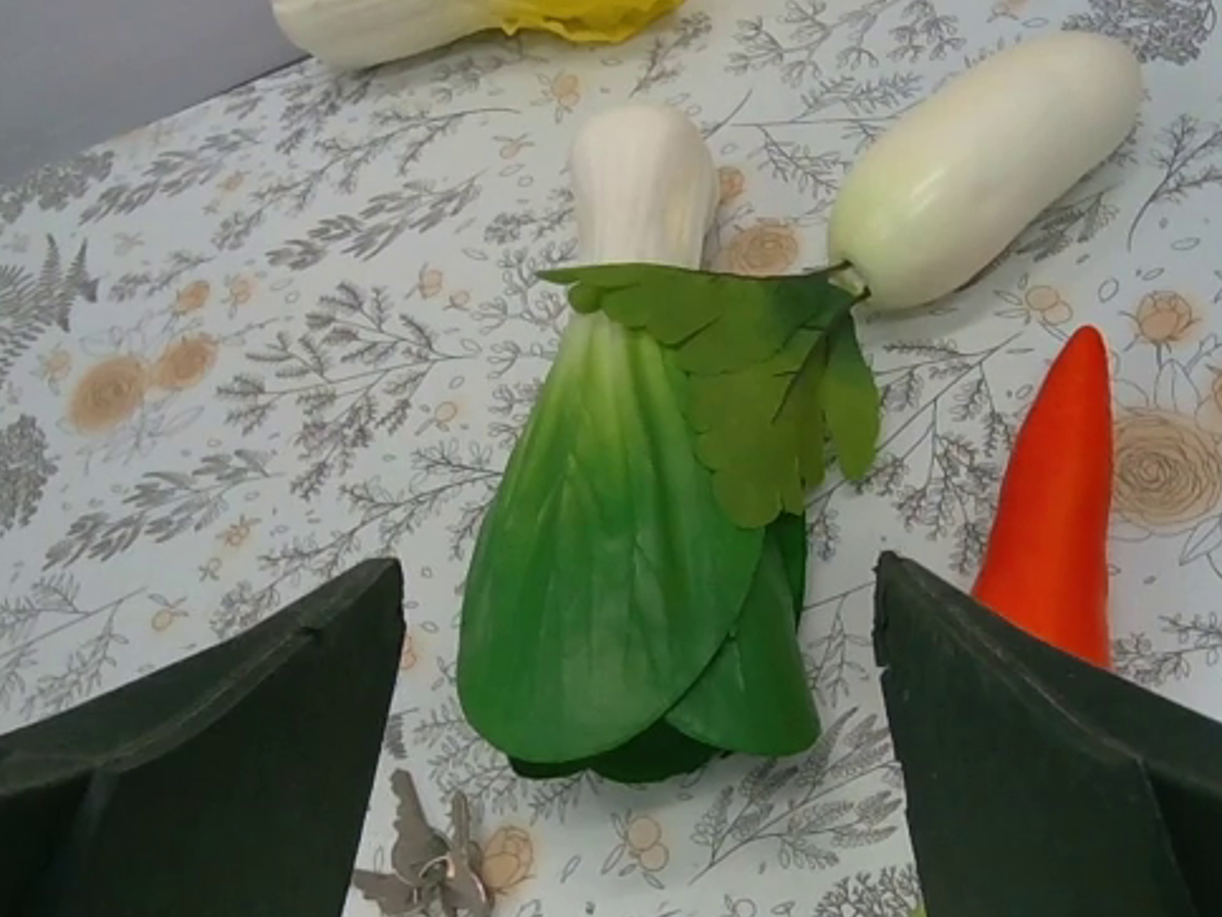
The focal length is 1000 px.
To make space for a caption beside the orange carrot, away from the bok choy, should the image be padded on the left or right edge? -> right
If a divider were set up midway between the bok choy and the orange carrot, which compartment would the orange carrot end up in, from the camera's view: right or left? -> right
